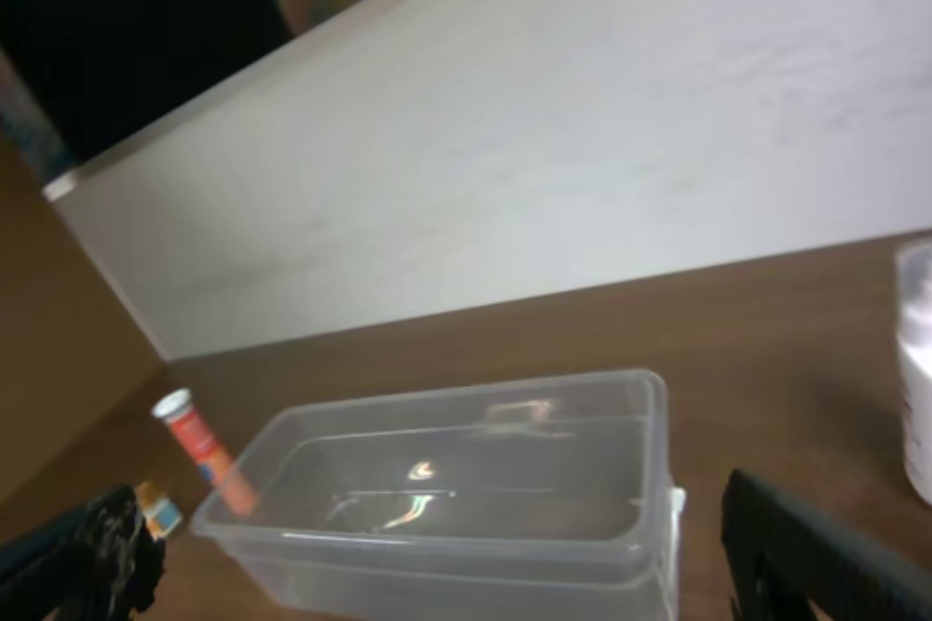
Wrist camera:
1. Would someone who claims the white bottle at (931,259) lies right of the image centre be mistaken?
no
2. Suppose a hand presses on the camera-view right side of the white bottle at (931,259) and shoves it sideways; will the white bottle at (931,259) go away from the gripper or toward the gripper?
toward the gripper
